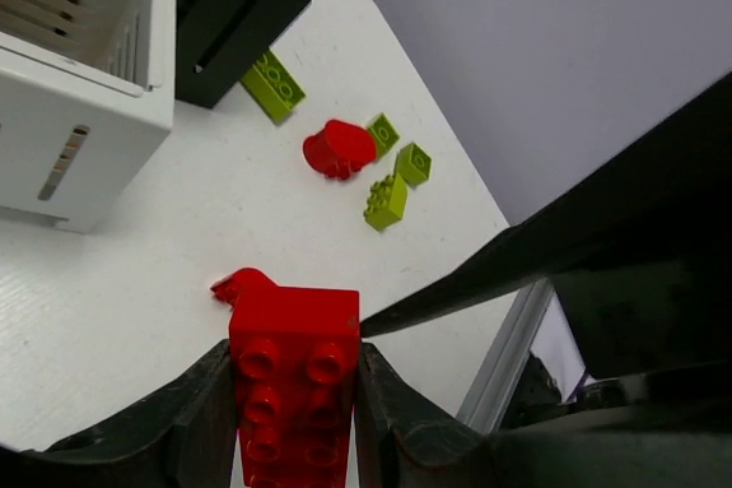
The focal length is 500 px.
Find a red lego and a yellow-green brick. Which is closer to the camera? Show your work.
Red lego: pixel (294, 335), depth ≈ 12.1 cm
Yellow-green brick: pixel (414, 163), depth ≈ 52.5 cm
Compare the depths: 12.1 < 52.5
Closer: red lego
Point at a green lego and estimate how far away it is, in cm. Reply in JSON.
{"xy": [269, 82], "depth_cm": 42.0}
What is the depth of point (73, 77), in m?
0.191
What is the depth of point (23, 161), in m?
0.229
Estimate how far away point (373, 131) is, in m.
0.492
